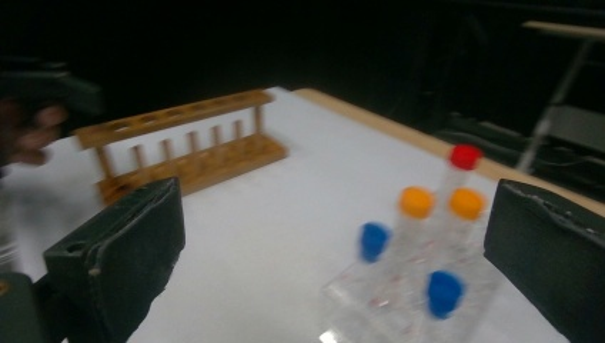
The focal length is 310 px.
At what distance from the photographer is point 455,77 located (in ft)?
5.59

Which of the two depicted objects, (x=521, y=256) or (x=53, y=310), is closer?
(x=53, y=310)

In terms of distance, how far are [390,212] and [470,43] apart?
1669 millimetres

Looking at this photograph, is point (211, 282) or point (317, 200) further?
point (317, 200)

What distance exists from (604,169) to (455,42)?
1.06 meters

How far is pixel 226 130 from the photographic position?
527 mm

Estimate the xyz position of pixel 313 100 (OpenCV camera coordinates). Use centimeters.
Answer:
(2.6, -16.0, 70.8)

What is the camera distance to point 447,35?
5.086ft

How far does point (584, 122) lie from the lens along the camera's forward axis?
1.37 metres

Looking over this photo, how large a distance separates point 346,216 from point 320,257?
7.1 centimetres

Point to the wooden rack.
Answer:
(186,146)

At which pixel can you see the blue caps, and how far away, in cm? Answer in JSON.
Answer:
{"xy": [373, 239], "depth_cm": 16.9}

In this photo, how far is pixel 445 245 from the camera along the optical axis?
23.4cm

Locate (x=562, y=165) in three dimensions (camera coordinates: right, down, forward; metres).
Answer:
(1.409, -0.032, 1.662)

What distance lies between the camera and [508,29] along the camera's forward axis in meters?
1.80

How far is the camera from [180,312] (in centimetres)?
25.1

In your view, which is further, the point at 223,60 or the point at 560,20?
the point at 560,20

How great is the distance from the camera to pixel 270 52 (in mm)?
1290

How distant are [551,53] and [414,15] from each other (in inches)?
37.30
